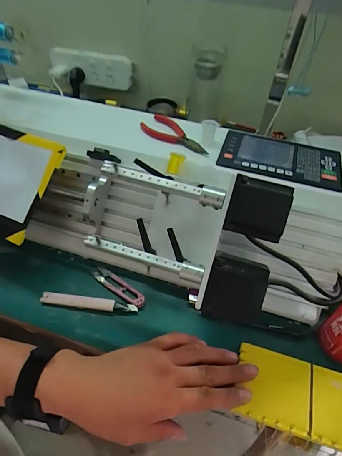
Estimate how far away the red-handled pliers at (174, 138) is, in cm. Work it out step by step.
Opposite edges: (141, 129), (206, 151)
Real size across the line of sight ≈ 10.7 cm
Size in pixels = √((206 - 141)² + (151 - 129)²) = 69 px
Focal length ≈ 310 px
Depth = focal length × real size / size in pixels = 310 × 10.7 / 69 = 48.1 cm
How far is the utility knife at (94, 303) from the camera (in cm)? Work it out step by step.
Opposite edges: (40, 297), (138, 309)
Real size across the line of sight ≈ 13.5 cm
Size in pixels = √((138 - 40)² + (309 - 297)²) = 99 px
Depth = focal length × real size / size in pixels = 310 × 13.5 / 99 = 42.3 cm
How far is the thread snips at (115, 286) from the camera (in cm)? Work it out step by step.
Opposite edges: (95, 271), (143, 306)
Real size across the line of sight ≈ 8.6 cm
Size in pixels = √((143 - 95)² + (306 - 271)²) = 59 px
Depth = focal length × real size / size in pixels = 310 × 8.6 / 59 = 45.2 cm
